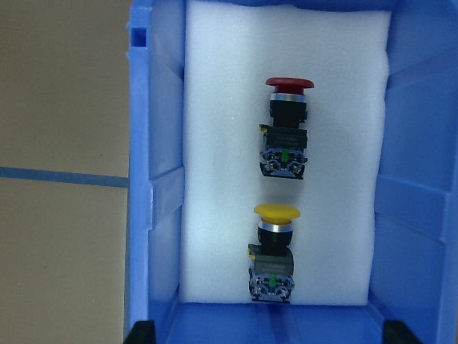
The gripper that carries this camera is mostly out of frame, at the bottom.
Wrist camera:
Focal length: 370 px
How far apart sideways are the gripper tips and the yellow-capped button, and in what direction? right 1.1 centimetres
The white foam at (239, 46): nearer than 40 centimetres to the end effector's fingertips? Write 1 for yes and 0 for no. 1
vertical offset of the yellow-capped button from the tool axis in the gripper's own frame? up 2.7 centimetres
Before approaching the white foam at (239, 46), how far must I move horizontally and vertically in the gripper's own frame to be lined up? left 1.7 centimetres, up 16.3 centimetres
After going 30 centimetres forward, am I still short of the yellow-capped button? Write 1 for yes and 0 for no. 0
